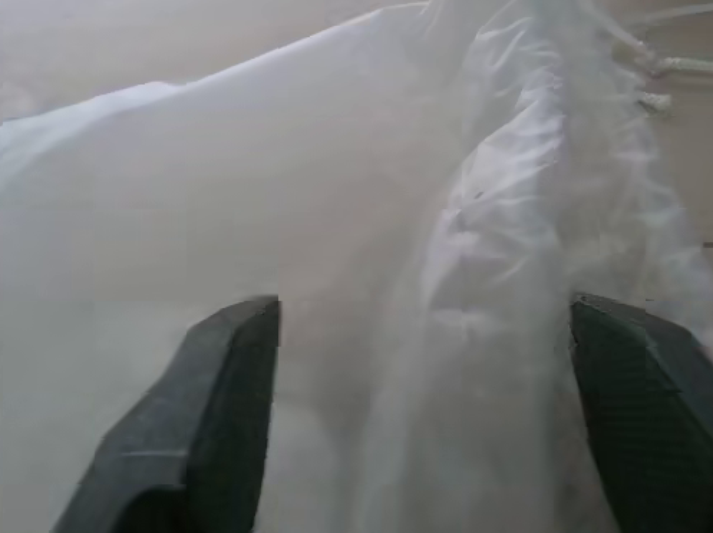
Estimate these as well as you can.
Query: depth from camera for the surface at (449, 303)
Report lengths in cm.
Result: 8.9
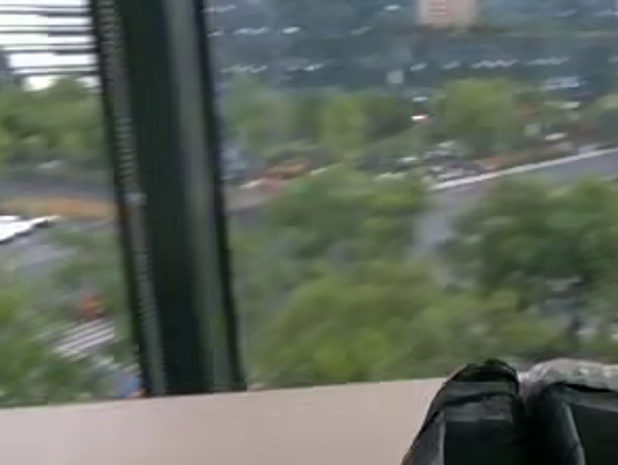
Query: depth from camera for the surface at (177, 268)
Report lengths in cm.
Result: 86.4
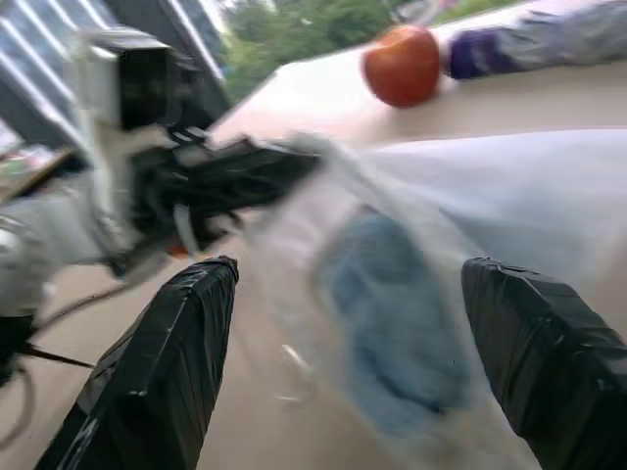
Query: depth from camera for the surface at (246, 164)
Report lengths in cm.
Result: 19.0
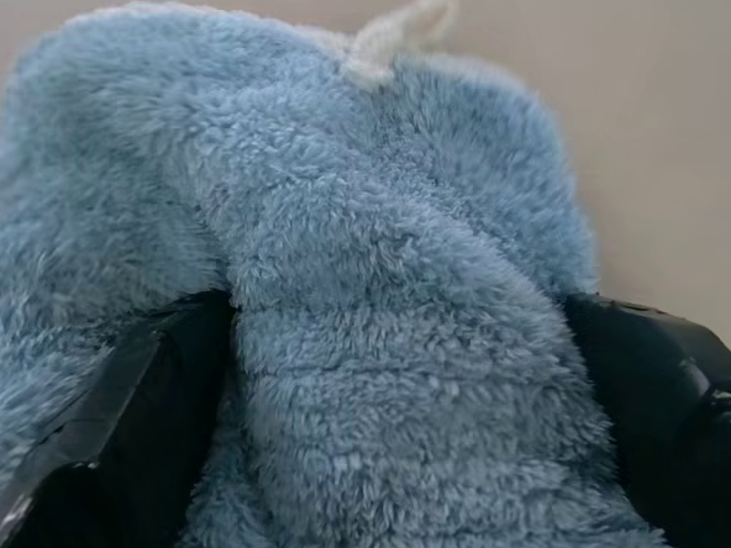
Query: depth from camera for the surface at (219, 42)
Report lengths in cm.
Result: 8.9
